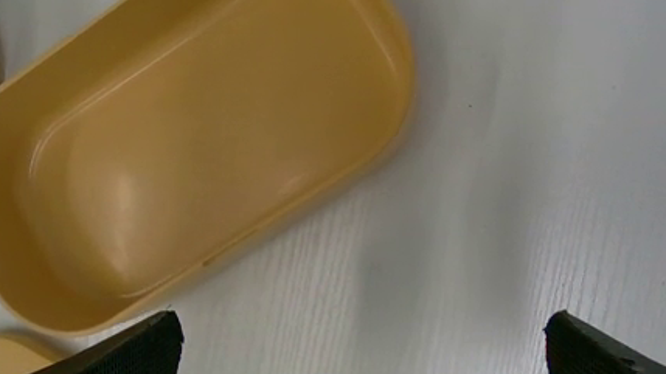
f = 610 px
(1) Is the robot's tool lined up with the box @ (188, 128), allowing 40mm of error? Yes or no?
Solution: no
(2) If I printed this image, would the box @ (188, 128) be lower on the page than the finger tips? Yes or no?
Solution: no
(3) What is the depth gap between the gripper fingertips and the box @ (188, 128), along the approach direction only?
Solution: 12.6cm
